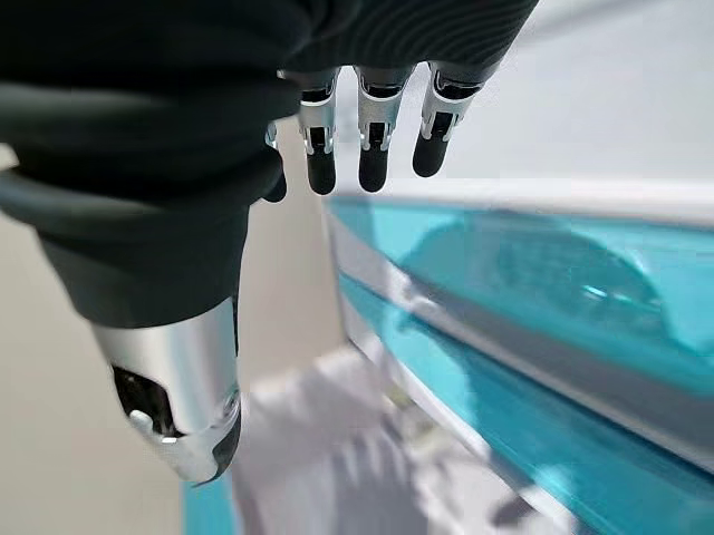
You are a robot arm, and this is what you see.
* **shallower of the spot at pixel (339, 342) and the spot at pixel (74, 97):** The spot at pixel (74, 97)
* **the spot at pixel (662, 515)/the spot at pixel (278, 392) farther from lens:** The spot at pixel (278, 392)
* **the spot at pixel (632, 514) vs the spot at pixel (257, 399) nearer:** The spot at pixel (632, 514)
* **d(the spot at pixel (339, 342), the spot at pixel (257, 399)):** 35.2 centimeters
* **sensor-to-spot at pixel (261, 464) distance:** 30.8 centimeters
